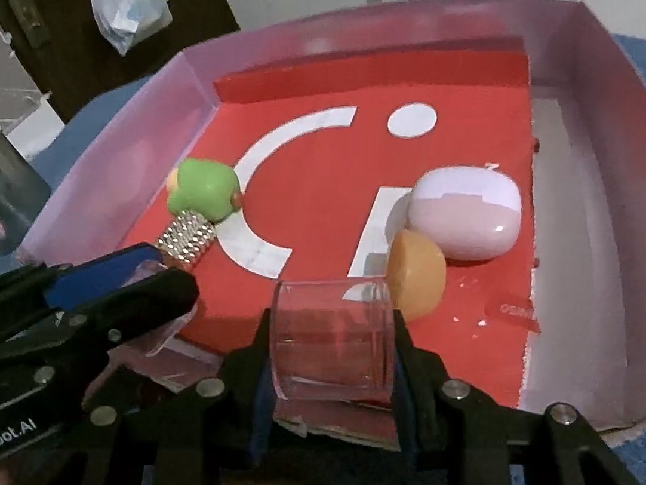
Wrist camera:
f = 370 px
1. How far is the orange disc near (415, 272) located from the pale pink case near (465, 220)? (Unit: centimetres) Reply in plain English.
A string stretched from the orange disc near (415, 272) to the pale pink case near (465, 220) would measure 3.4 centimetres.
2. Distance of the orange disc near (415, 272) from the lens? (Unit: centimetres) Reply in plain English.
In camera coordinates, the orange disc near (415, 272) has a depth of 12.5 centimetres.
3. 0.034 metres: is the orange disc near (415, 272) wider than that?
No.
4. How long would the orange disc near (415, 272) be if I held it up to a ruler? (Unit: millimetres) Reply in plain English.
End to end, the orange disc near (415, 272) spans about 33 millimetres.
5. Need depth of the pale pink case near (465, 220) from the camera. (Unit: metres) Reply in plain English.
Seen from the camera, the pale pink case near (465, 220) lies at a depth of 0.140 metres.
